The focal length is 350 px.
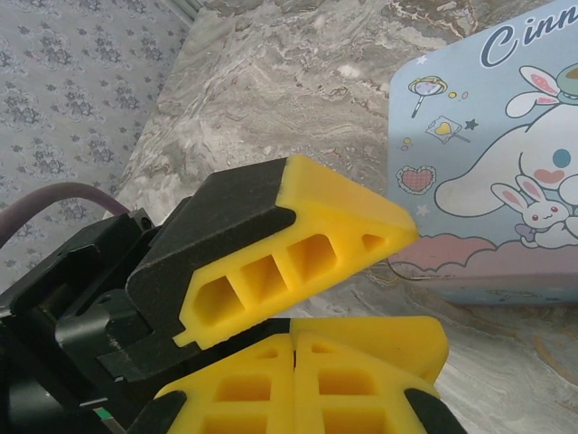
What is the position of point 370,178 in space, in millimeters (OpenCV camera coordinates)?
(63, -30, 278)

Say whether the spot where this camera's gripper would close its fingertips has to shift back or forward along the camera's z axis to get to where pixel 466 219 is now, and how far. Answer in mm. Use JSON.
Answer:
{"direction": "forward", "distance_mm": 54}

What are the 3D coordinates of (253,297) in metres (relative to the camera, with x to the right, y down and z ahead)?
(-0.008, 0.017, 0.075)

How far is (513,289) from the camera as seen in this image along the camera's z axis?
150 millimetres

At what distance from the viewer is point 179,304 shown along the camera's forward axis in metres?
0.076

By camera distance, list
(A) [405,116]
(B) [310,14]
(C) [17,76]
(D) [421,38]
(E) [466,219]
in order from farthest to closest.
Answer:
(C) [17,76], (B) [310,14], (D) [421,38], (A) [405,116], (E) [466,219]

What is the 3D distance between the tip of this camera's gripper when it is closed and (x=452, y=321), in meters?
0.148

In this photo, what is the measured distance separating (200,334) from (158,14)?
77.1 centimetres

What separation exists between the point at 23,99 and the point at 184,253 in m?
0.640

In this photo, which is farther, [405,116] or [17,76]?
[17,76]

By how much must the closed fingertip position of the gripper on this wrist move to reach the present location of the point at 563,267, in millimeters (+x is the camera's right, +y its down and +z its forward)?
(94, -18, 28)

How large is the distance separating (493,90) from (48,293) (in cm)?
19.0

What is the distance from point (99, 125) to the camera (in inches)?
24.67

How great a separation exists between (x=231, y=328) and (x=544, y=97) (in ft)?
0.512

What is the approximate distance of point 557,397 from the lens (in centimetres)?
16.5

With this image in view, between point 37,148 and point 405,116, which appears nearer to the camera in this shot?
point 405,116

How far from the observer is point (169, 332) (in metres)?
0.078

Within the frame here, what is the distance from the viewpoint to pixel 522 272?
0.129m

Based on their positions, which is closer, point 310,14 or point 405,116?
point 405,116

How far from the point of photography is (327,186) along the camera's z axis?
0.080 meters

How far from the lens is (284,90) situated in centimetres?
39.7

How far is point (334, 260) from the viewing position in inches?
3.04

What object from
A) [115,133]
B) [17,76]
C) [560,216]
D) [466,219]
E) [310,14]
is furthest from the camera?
[115,133]

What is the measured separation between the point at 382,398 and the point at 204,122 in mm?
477

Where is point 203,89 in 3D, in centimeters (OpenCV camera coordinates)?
(-13.2, -19.3, 53.2)

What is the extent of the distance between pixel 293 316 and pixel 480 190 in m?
0.175

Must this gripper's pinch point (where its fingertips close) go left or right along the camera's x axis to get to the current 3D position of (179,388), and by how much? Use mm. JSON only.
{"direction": "left", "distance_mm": 22}
